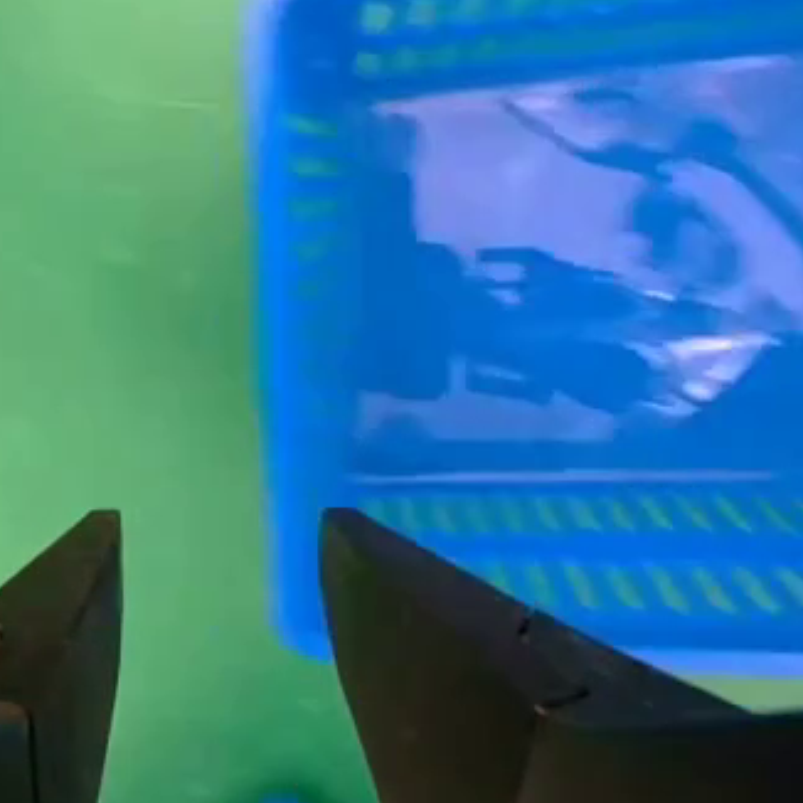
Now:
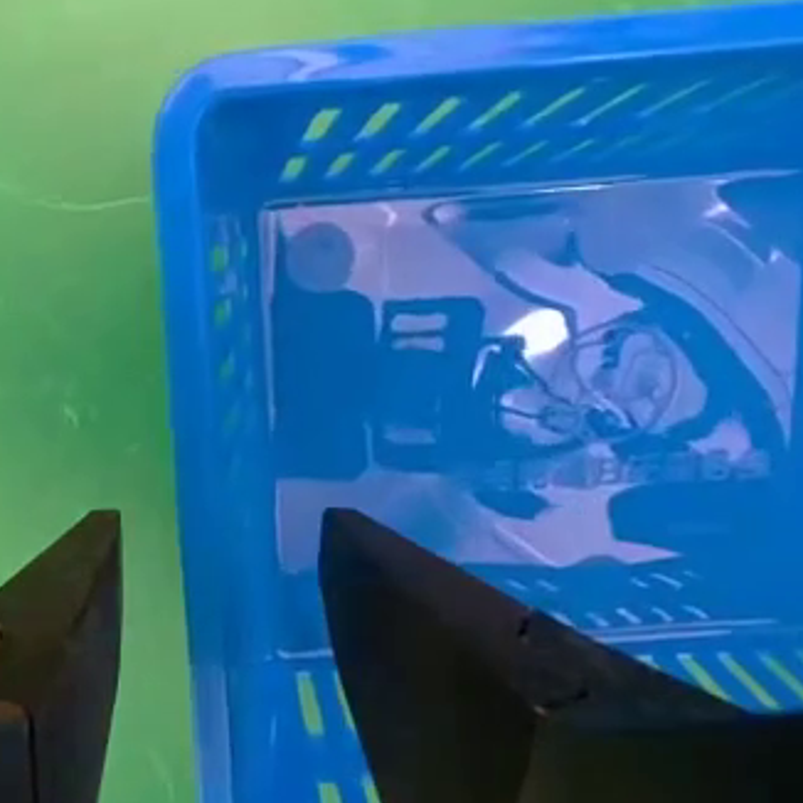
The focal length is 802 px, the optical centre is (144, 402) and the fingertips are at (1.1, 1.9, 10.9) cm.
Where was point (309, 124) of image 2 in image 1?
[373, 16]
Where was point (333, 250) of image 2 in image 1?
[414, 140]
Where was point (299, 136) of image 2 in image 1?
[361, 31]
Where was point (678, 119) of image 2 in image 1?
out of view
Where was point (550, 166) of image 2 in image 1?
[619, 50]
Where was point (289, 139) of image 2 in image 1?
[354, 34]
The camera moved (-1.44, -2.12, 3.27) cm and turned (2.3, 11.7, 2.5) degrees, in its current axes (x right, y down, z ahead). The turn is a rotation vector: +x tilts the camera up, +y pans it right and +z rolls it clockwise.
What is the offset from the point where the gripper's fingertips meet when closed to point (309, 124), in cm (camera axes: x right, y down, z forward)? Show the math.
Match in image 1: (373, 16)
Lens distortion: small
With the camera's turn undone = (373, 16) rotated by (-2.3, -11.7, -2.5) degrees = (186, 61)
Disparity in x = 186 - 309 = -123 px
Pixels from centre = 186 - 144 = 42 px
Depth = (focal length · move right - pixels from centre · move ahead) / disparity = (802 · (-1.44) - 42 · 3.27) / (-123) = (-1154.88 - 137.34) / (-123) = -1292.22 / (-123) = 10.5 cm
Right of the camera = (x - centre x) · depth / focal length = (309 - 144) · 10.5 / 802 = 2.2 cm
Down from the camera = (y - centre y) · depth / focal length = (124 - 402) · 10.5 / 802 = -3.6 cm
Offset = (right, down, depth) - fingertips = (2.2, -3.6, 10.5) - (1.1, 1.9, 10.9) = (1.1, -5.5, -0.4) cm
Is that point where the fingertips would close? no
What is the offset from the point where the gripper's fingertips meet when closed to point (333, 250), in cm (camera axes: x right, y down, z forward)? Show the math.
Match in image 1: (414, 140)
Lens distortion: small
With the camera's turn undone = (414, 140) rotated by (-2.3, -11.7, -2.5) degrees = (229, 178)
Disparity in x = 229 - 333 = -104 px
Pixels from centre = 229 - 144 = 85 px
Depth = (focal length · move right - pixels from centre · move ahead) / disparity = (802 · (-1.44) - 85 · 3.27) / (-104) = (-1154.88 - 277.95) / (-104) = -1432.83 / (-104) = 13.8 cm
Right of the camera = (x - centre x) · depth / focal length = (333 - 144) · 13.8 / 802 = 3.3 cm
Down from the camera = (y - centre y) · depth / focal length = (250 - 402) · 13.8 / 802 = -2.6 cm
Offset = (right, down, depth) - fingertips = (3.3, -2.6, 13.8) - (1.1, 1.9, 10.9) = (2.2, -4.5, 2.9) cm
Is that point where the fingertips would close? no
